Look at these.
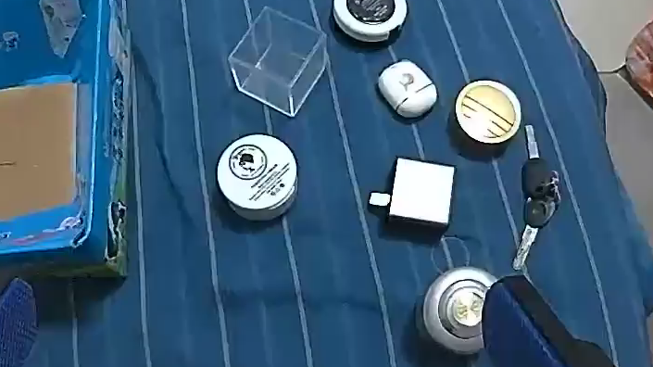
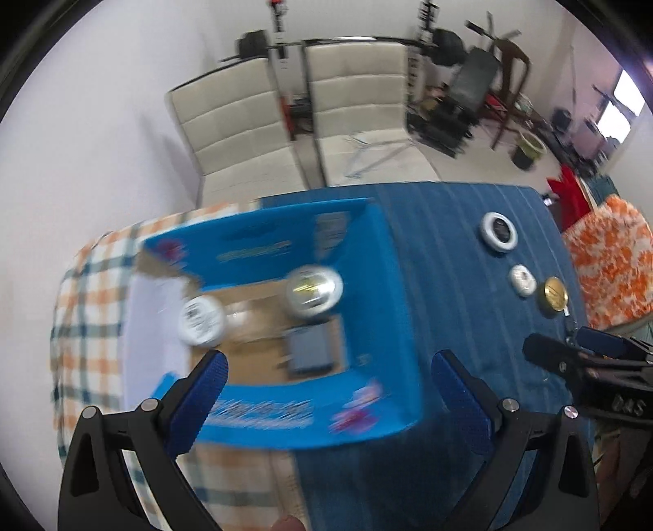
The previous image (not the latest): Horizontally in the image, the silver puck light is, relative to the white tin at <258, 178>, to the right.
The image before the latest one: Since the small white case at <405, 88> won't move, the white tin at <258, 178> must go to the right in the image to meet it.
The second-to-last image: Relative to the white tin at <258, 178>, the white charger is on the right in the image.
